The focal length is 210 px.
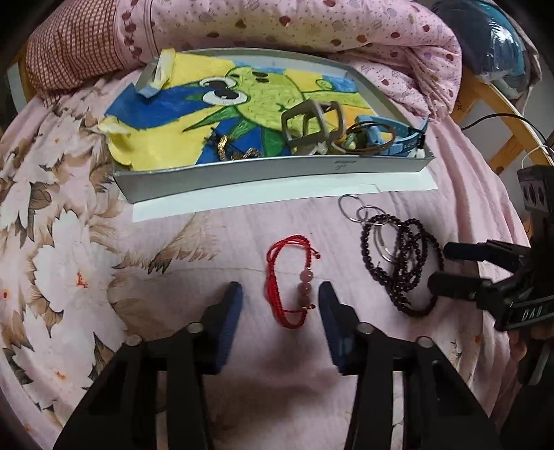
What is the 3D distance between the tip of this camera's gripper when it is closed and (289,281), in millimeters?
10

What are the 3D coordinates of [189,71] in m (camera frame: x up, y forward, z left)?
(0.229, 0.218, 0.126)

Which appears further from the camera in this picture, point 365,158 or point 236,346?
point 365,158

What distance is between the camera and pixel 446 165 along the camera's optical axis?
265mm

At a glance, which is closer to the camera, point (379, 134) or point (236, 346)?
point (236, 346)

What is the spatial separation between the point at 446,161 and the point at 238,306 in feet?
1.278

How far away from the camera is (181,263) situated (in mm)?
124

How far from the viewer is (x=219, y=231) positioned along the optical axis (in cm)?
14.1

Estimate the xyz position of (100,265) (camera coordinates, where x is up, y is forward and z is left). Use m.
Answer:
(-0.022, 0.106, 0.120)

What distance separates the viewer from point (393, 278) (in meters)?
0.154

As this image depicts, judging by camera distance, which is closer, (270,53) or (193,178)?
(193,178)

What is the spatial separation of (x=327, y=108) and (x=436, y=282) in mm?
163

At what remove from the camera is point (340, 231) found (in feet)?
0.540

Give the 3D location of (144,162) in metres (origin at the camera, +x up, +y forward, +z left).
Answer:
(0.059, 0.144, 0.110)

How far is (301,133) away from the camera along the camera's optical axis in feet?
0.682

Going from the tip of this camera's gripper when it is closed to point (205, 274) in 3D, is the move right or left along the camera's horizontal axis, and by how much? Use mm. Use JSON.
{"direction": "left", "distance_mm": 44}

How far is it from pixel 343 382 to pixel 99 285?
0.173 m

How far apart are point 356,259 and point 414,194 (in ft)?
0.447

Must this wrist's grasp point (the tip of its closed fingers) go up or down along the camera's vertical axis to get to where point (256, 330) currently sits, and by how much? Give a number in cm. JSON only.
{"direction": "down", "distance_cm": 2.3}

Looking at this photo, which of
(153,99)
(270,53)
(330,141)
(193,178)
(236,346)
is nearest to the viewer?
(236,346)

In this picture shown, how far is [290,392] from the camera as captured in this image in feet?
0.336

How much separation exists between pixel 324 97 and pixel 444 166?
226 mm

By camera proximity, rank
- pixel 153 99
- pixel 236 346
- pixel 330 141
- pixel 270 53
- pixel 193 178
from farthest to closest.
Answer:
pixel 270 53 > pixel 153 99 > pixel 330 141 > pixel 193 178 > pixel 236 346

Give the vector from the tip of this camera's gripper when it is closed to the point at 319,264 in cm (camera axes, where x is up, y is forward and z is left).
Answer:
(1.3, 1.6, -2.9)

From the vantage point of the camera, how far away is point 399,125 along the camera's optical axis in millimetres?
188

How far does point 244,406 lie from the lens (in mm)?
91

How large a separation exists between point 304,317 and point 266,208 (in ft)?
0.271
